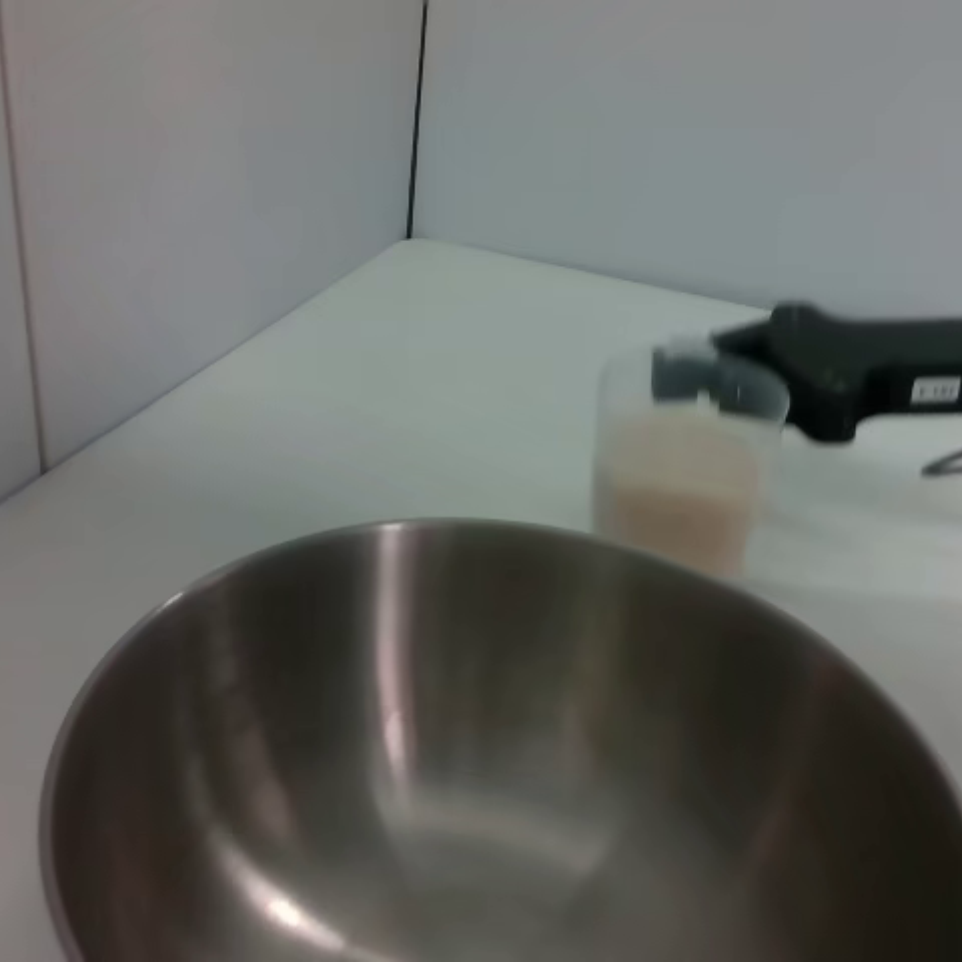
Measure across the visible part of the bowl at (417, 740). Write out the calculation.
Real span ≈ 21.6 cm
Opposite edges: (59, 741), (920, 741)
Span in pixels = 920 - 59 = 861 px
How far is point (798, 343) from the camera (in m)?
0.508
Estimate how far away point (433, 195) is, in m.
0.852
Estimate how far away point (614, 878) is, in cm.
37.6
